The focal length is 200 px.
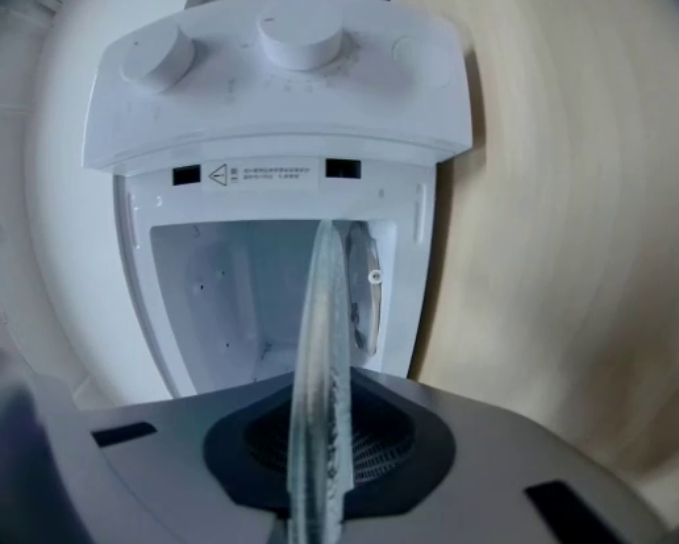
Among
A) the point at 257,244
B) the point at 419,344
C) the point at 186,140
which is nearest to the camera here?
the point at 186,140

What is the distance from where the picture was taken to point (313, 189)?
118mm

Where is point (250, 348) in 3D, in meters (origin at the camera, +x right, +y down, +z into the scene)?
(-0.175, 0.150, 0.358)

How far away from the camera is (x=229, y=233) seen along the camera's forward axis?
0.275 m

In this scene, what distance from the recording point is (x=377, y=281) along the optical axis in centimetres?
17.3

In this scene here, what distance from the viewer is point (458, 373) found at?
127mm

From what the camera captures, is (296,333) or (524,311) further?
(296,333)

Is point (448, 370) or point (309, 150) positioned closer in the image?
point (309, 150)

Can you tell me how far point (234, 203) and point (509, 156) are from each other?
0.168 m

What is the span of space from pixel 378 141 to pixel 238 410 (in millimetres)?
142

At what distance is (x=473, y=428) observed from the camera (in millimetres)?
47

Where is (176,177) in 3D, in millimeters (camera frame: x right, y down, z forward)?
(-108, -63, 104)

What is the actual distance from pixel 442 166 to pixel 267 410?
0.645 feet

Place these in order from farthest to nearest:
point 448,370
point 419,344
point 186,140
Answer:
1. point 419,344
2. point 448,370
3. point 186,140

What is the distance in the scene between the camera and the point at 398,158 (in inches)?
4.55

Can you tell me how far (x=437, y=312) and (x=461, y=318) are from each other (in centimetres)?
2.8

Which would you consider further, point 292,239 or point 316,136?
point 292,239

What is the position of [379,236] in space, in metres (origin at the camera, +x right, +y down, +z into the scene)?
(0.035, -0.031, 0.168)

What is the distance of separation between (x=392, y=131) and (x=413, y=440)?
13.1 centimetres

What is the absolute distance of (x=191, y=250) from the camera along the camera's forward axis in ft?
0.553

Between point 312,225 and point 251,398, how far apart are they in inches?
12.88

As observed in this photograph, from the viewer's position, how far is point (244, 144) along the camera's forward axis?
3.67 inches

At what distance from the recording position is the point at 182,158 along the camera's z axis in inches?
3.80
